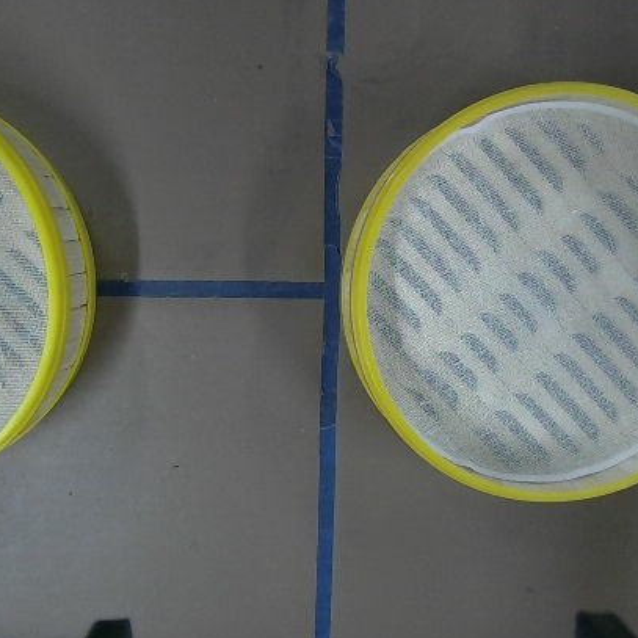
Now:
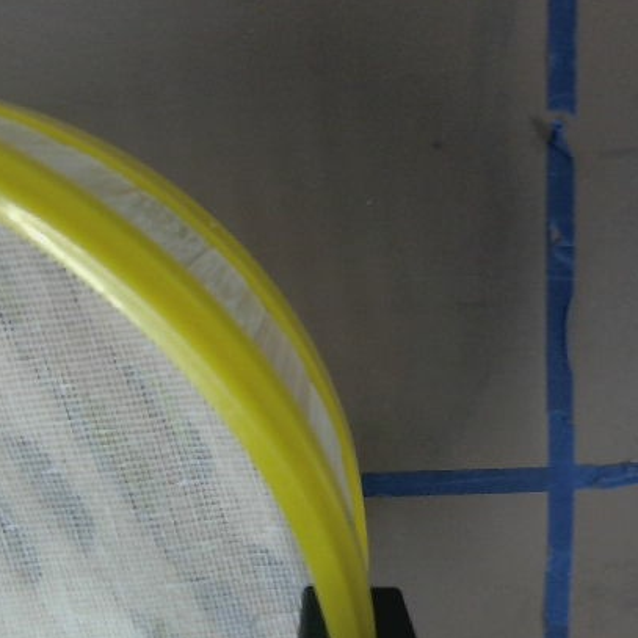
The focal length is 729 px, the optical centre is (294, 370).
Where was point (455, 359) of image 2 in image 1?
[266, 206]
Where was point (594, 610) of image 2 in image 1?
[353, 384]
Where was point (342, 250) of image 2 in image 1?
[196, 128]
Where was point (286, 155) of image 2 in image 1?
[163, 64]
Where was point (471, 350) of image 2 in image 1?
[276, 201]
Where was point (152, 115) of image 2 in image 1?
[79, 31]
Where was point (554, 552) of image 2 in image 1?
[327, 341]
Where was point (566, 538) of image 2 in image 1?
[335, 332]
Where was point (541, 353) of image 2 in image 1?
[320, 206]
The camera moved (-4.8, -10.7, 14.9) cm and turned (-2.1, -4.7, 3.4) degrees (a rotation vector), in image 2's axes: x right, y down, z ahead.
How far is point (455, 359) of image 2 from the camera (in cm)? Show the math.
Match in image 1: (266, 206)
Lens distortion: small
Without the rotation = (266, 206) rotated by (2.1, 4.7, -3.4) degrees = (315, 178)
Parallax in y = 178 - 359 = -181 px
Pixels from centre = 178 - 370 = -192 px
Depth = (focal length * move down - pixels from centre * move ahead) / parallax = (729 * (-10.7) - (-192) * 14.9) / (-181) = (-7800.3 - (-2860.8)) / (-181) = -4939.5 / (-181) = 27.3 cm
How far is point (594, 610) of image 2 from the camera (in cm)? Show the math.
Match in image 1: (353, 384)
Lens distortion: small
Without the rotation = (353, 384) rotated by (2.1, 4.7, -3.4) degrees = (414, 352)
Parallax in y = 352 - 610 = -258 px
Pixels from centre = 352 - 370 = -18 px
Depth = (focal length * move down - pixels from centre * move ahead) / parallax = (729 * (-10.7) - (-18) * 14.9) / (-258) = (-7800.3 - (-268.2)) / (-258) = -7532.1 / (-258) = 29.2 cm
